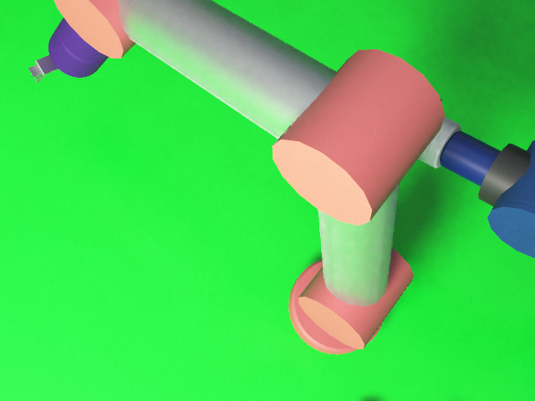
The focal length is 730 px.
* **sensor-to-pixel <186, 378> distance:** 1013 millimetres
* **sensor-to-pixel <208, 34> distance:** 697 millimetres
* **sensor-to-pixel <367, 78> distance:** 606 millimetres
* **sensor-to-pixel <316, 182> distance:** 624 millimetres
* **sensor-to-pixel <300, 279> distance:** 1044 millimetres
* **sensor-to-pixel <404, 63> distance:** 609 millimetres
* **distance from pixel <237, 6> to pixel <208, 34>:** 545 millimetres
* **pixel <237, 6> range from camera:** 1215 millimetres
